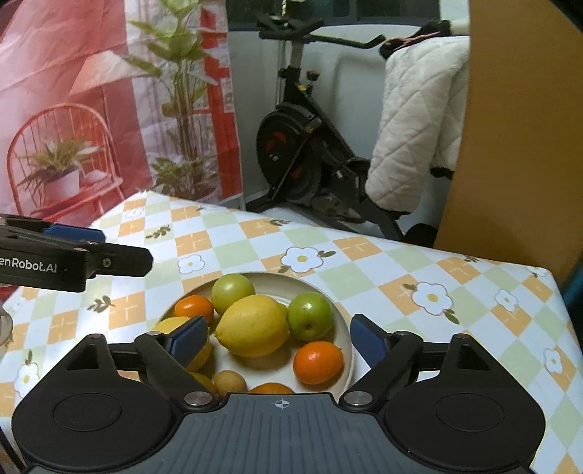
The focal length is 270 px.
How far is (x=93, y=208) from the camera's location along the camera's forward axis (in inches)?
32.27

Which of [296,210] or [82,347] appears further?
[296,210]

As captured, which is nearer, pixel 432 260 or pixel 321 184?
pixel 432 260

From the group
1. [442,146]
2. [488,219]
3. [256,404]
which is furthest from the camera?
[442,146]

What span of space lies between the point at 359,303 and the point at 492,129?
384 millimetres

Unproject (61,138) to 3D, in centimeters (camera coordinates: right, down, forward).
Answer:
(-72.4, -38.6, 61.7)

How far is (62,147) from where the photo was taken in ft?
2.075

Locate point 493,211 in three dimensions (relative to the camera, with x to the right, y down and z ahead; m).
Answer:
(0.401, -0.081, 0.388)

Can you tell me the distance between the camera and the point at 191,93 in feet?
2.783

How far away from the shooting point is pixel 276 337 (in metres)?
0.231

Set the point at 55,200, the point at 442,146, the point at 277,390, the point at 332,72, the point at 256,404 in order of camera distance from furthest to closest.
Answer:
the point at 332,72 > the point at 55,200 > the point at 442,146 > the point at 277,390 > the point at 256,404

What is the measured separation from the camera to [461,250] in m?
0.483

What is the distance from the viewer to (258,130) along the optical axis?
1.332m

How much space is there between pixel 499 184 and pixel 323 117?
81.0 centimetres

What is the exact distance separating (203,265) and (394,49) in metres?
0.885

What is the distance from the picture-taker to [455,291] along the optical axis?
303 mm

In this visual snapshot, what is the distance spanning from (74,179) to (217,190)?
0.609 meters

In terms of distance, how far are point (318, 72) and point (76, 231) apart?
141.7 centimetres

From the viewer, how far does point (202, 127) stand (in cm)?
95.1

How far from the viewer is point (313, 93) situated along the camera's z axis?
1.260 metres

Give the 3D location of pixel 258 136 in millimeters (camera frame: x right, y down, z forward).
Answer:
(-117, -633, 1363)

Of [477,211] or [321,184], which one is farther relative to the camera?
[321,184]

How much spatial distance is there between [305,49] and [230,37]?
402 millimetres
